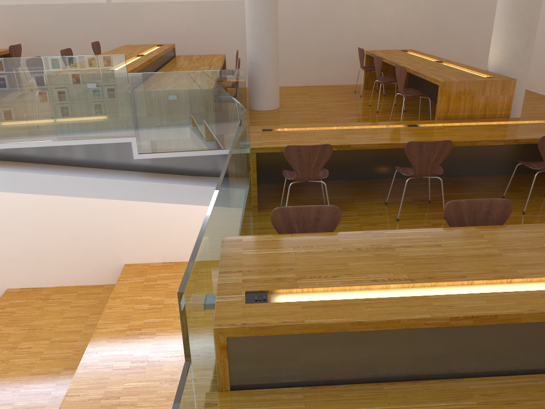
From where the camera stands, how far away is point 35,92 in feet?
14.1

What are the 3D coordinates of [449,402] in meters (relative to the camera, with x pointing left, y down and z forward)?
(-0.69, 0.77, 1.83)

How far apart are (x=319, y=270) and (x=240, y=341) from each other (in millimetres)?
520

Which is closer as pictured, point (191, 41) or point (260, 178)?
point (260, 178)

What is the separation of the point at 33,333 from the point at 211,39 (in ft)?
19.2

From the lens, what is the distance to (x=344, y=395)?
6.16 feet

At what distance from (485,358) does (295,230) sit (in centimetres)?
113

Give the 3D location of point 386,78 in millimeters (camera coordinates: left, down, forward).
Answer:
(-1528, -1700, 6347)

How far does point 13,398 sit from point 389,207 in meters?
6.10

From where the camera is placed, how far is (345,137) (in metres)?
4.21

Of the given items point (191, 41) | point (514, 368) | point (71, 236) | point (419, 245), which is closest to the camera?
point (514, 368)

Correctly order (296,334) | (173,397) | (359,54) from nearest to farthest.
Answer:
(296,334) < (173,397) < (359,54)

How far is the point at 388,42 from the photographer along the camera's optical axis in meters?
7.97

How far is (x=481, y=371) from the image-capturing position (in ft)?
6.43

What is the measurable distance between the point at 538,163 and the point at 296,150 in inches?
87.3

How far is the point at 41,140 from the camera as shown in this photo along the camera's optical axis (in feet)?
14.7

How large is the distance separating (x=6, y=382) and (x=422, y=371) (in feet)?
23.6

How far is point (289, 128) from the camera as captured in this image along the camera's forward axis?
15.0 feet

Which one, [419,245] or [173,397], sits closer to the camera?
[419,245]

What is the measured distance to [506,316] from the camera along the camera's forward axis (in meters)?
1.84

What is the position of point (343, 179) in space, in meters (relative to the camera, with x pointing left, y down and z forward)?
(-0.74, -0.26, 4.92)

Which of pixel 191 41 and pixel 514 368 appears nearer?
pixel 514 368

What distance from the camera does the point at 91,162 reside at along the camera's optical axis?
4.86 m
